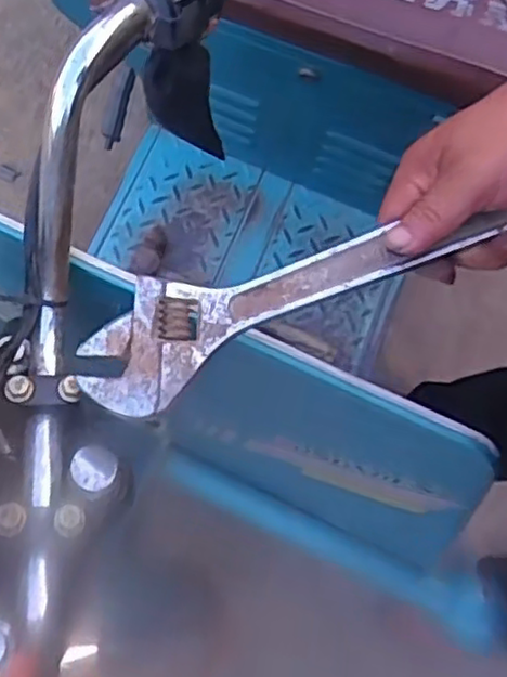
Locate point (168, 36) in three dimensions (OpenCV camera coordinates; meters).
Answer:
(-0.051, -0.186, 0.408)

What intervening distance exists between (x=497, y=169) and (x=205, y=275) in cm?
68.3

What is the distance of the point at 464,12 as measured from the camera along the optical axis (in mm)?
674

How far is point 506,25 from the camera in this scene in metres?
0.673

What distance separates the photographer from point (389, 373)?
1220 millimetres

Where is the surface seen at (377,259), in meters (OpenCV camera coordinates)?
(0.070, -0.050, 0.428)

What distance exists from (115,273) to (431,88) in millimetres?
425

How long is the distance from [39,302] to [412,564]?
1.285 feet

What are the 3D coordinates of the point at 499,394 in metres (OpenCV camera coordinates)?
(0.293, 0.053, 0.968)

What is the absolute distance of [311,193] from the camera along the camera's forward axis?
104.2 cm

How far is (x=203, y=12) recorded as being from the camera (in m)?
0.411

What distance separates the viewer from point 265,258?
104.9 cm

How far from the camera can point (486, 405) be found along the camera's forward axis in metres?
0.995

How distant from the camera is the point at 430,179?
1.339 feet

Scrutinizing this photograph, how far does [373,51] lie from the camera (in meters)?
0.680

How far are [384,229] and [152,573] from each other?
23.35 inches
